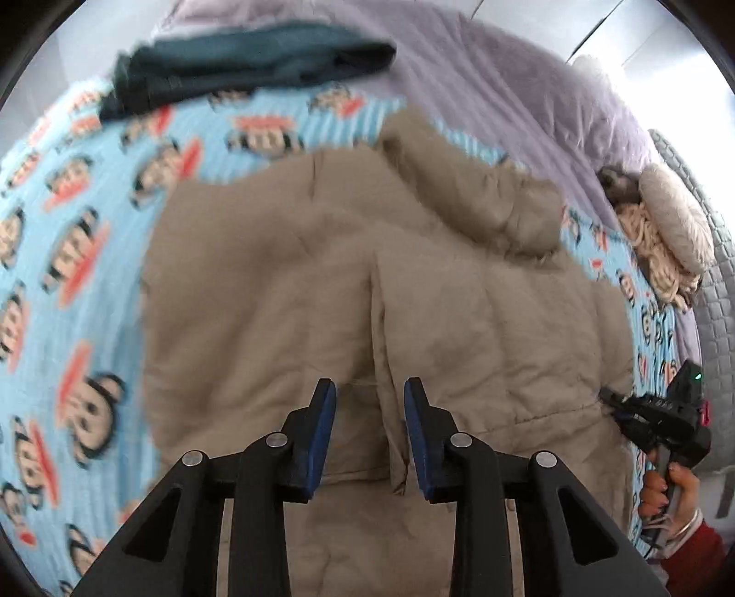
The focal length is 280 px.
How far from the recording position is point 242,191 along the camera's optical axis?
0.554ft

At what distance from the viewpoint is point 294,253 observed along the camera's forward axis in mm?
166

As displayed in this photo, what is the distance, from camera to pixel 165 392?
4.75 inches

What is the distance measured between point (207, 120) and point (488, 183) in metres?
0.30

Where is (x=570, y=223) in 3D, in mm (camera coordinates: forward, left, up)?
(409, -373, 163)

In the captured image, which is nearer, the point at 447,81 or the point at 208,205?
the point at 208,205

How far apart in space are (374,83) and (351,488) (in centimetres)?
51.1

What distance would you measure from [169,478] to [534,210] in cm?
34.3

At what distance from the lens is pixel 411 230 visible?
20.6cm

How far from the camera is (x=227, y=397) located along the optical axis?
0.440ft

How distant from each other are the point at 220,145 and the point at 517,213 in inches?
11.90

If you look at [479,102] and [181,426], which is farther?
[479,102]

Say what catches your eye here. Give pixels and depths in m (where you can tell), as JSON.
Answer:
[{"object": "large tan padded jacket", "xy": [349, 285], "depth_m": 0.165}, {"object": "lilac fleece cover", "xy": [506, 92], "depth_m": 0.524}, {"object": "folded dark teal garment", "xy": [248, 64]}, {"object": "fluffy cream pillow", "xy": [675, 221]}]

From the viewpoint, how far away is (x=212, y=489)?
0.193 ft

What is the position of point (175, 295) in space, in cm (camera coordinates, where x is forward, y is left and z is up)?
(13.4, 11.0, 0.9)

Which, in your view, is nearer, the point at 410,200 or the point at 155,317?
the point at 155,317

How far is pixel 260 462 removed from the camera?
0.209ft

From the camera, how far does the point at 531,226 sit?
25.2cm
